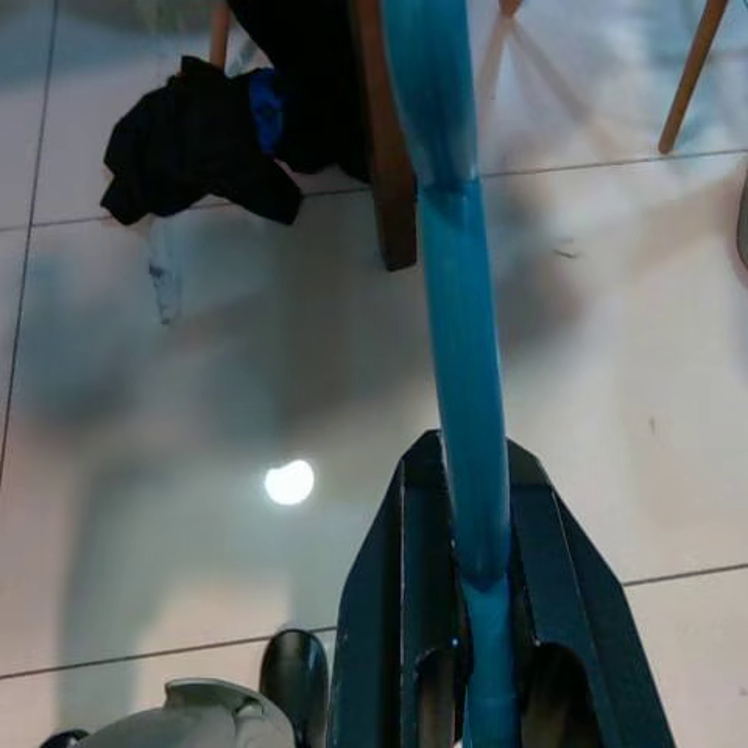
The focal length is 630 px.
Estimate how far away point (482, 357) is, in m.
0.066
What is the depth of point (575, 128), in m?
0.974
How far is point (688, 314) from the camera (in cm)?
85.6
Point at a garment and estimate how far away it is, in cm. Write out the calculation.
Location: (186, 147)
Opposite edges: (201, 61), (201, 197)
Size in pixels = 197 - 61 = 136 px
Real size ≈ 21.0 cm
Depth = focal length · real size / size in pixels = 630 · 21.0 / 136 = 97.3 cm
